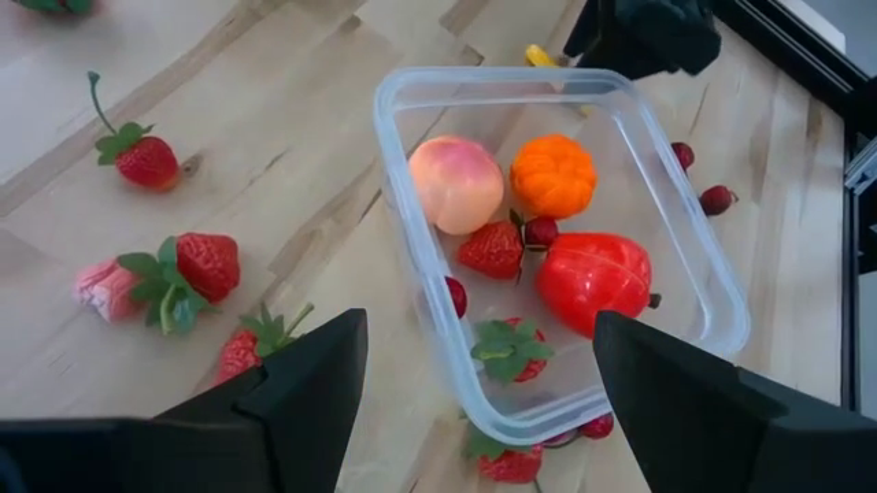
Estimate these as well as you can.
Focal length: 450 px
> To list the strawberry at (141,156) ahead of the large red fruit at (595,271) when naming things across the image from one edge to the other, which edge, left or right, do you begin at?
left
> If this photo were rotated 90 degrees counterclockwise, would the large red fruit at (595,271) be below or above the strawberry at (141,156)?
above
